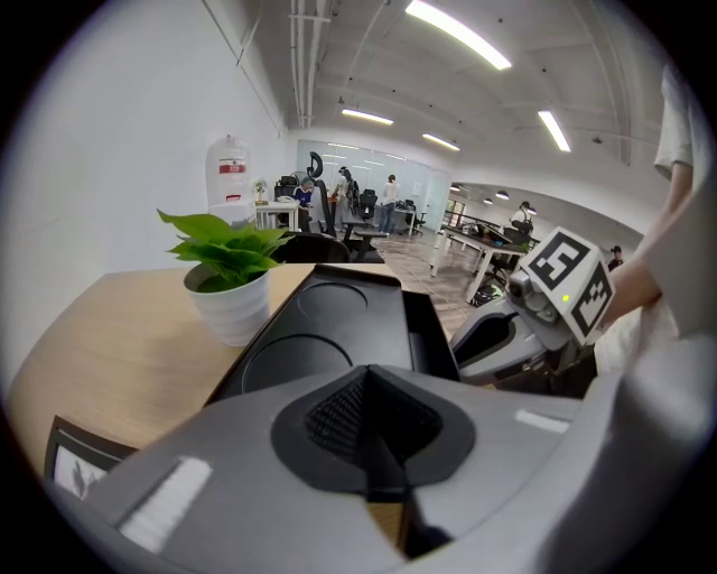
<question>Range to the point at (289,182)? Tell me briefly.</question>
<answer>Along the camera's viewing axis, the point at (289,182) is 104.8 inches out.</answer>
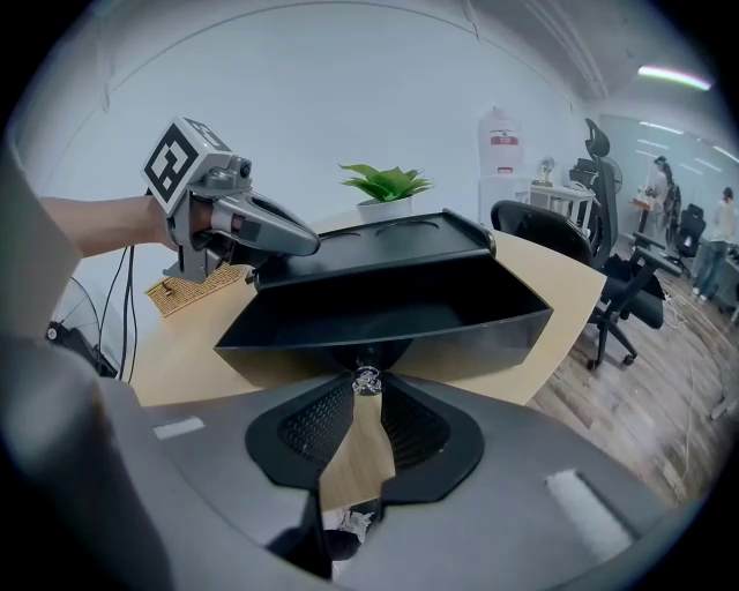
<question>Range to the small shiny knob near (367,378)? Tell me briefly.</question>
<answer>Along the camera's viewing axis, the small shiny knob near (367,378) is 4.0 inches out.</answer>
